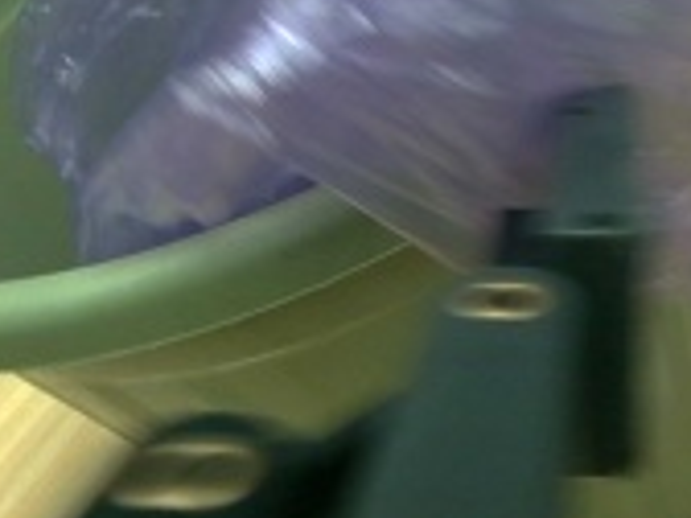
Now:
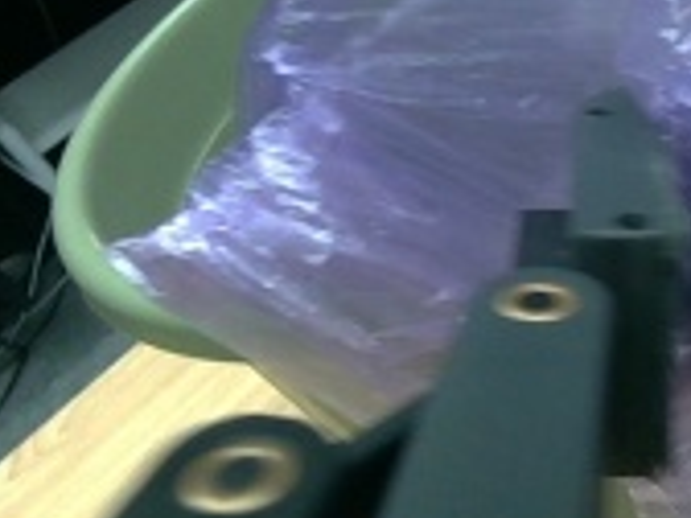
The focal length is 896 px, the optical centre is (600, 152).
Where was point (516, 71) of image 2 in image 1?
out of view
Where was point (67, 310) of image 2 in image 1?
out of view
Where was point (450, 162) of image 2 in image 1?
[267, 96]
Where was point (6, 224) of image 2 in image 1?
out of view
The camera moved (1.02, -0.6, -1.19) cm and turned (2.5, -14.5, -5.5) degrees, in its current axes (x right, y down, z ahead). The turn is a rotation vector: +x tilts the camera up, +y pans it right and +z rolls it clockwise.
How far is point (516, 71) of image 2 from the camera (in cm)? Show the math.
Match in image 1: out of view, so can't triangulate
Estimated depth: about 11.7 cm
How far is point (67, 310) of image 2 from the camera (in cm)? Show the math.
Match in image 1: out of view, so can't triangulate
Estimated depth: about 175.4 cm
